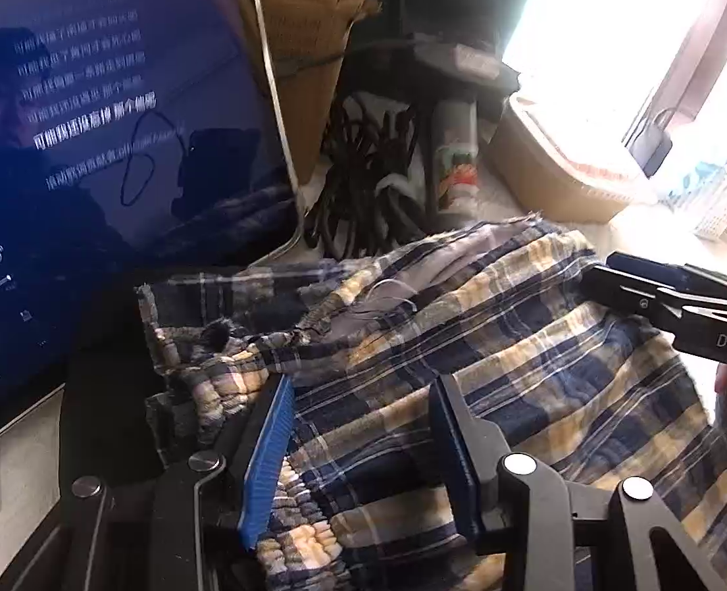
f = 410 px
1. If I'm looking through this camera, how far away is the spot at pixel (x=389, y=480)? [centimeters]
11.5 centimeters or so.
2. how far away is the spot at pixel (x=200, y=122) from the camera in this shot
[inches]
Estimated at 6.3 inches.
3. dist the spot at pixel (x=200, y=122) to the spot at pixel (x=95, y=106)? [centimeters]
Somewhere around 5.2 centimeters.
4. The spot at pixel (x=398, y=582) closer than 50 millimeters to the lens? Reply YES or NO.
NO
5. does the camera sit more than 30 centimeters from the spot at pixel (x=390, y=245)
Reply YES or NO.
NO
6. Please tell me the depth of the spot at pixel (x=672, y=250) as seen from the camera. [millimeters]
I'd say 449 millimeters.
